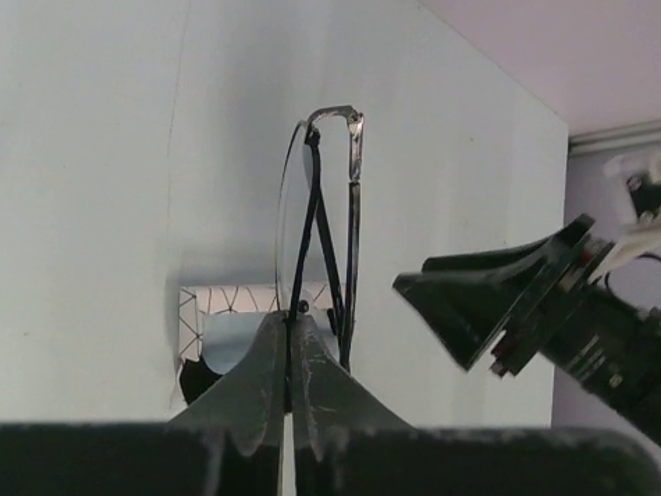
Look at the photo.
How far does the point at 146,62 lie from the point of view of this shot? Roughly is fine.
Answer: 39 centimeters
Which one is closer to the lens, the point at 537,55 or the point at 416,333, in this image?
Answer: the point at 416,333
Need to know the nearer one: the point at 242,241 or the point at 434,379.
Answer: the point at 242,241
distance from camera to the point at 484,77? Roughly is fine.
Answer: 72 centimeters
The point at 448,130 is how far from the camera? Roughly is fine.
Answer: 66 centimeters
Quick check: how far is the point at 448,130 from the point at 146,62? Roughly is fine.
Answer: 38 centimeters
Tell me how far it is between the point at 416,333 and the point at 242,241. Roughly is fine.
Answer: 25 centimeters
